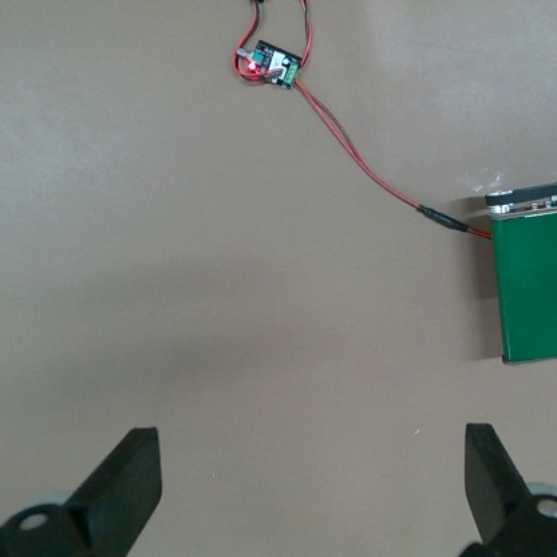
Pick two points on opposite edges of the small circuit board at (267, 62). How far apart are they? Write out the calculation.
Physical size: about 5.1 cm
Endpoints: (251, 55), (297, 75)
Size in the image = sqrt((297 - 251)^2 + (75 - 55)^2) = 50 px
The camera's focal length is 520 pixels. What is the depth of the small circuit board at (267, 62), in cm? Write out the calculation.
Distance from the camera = focal length * physical size / size in the image = 520 * 5.1 / 50 = 53.0 cm
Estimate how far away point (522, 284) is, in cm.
52.0
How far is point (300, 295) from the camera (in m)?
0.589
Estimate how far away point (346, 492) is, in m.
0.630
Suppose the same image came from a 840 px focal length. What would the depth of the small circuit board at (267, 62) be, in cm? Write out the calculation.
Distance from the camera = focal length * physical size / size in the image = 840 * 5.1 / 50 = 85.7 cm
